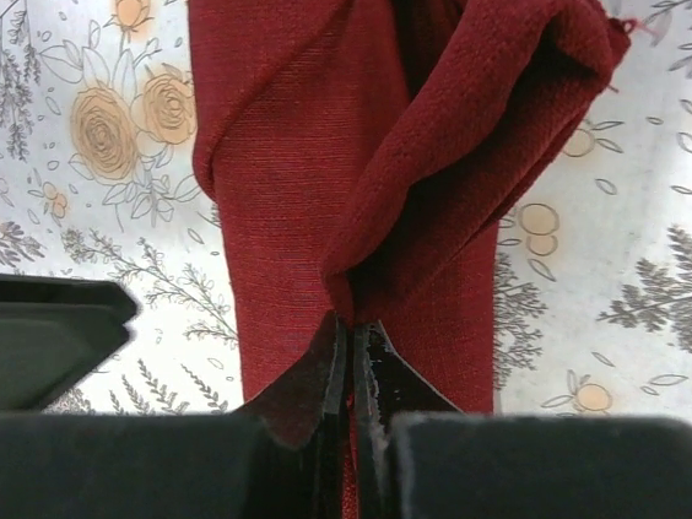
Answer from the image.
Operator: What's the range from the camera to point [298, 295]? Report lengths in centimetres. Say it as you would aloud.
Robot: Seventeen centimetres.
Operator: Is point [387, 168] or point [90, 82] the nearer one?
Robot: Point [387, 168].
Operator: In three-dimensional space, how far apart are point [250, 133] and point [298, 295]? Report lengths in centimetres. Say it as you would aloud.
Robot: Five centimetres.
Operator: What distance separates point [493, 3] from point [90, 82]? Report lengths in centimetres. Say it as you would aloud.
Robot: Eighteen centimetres.
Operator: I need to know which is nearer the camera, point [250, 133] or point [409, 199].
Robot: Point [409, 199].
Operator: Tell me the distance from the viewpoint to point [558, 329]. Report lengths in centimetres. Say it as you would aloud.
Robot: Sixteen centimetres.
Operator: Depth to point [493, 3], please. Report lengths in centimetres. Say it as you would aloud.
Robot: Ten centimetres.
